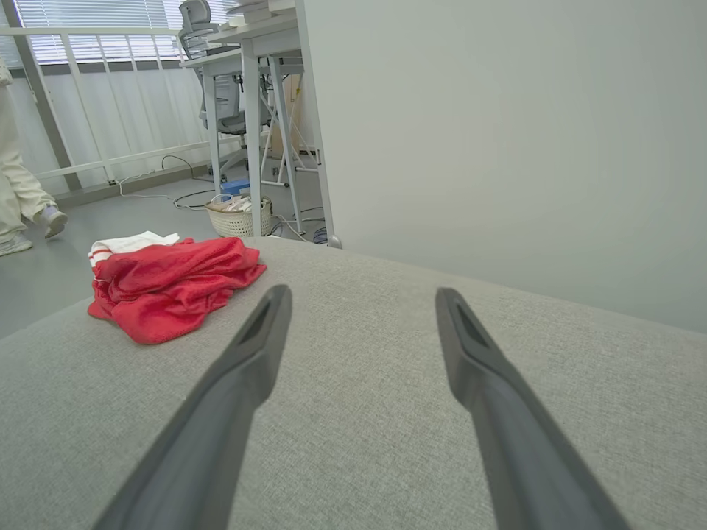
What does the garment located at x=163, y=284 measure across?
approx. 9.0 centimetres
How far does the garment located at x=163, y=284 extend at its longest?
approx. 21.9 centimetres
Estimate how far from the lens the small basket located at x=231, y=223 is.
approx. 160.4 centimetres
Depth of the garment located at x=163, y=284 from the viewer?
approx. 36.1 centimetres
